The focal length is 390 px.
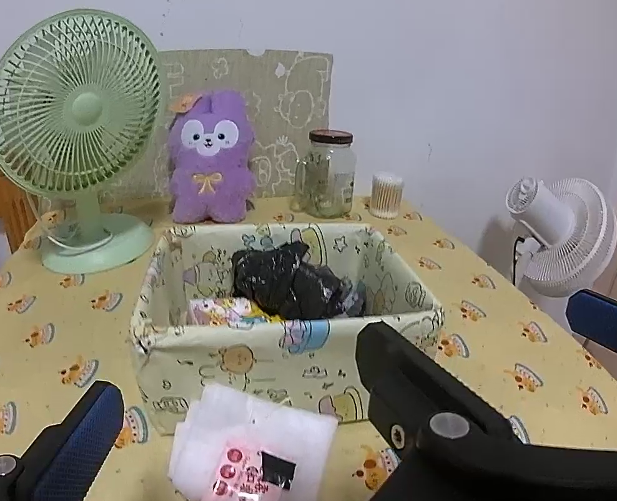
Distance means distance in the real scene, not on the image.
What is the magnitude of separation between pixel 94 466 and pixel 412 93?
2.550ft

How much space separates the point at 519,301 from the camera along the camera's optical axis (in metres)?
0.439

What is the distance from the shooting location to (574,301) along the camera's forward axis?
13.4 centimetres

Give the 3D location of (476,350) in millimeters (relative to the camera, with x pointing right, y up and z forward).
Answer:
(170, -97, 349)

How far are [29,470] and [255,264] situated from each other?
0.241 meters

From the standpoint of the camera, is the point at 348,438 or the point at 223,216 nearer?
the point at 348,438

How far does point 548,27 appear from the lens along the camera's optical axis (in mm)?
708

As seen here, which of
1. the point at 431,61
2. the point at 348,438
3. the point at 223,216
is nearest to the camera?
the point at 348,438

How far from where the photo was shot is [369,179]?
762 mm

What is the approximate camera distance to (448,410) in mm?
69

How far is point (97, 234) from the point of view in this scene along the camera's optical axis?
47.7cm

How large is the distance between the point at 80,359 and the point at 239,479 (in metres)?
0.205

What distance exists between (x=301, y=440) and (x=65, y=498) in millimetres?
160

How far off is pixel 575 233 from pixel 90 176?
2.912 ft

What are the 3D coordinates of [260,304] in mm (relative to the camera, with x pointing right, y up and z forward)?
(-37, -42, 297)

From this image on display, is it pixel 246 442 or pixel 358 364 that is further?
pixel 246 442

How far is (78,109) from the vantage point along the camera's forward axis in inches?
12.53

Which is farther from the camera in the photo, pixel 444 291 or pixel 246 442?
pixel 444 291

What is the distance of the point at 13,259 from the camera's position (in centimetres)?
44.4

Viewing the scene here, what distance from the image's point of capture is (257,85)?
2.061 feet

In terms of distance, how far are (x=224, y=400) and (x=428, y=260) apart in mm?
390

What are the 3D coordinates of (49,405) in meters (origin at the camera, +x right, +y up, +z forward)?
(-0.208, -0.124, 0.240)

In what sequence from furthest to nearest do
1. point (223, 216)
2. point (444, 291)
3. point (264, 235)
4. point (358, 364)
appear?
point (223, 216) → point (444, 291) → point (264, 235) → point (358, 364)
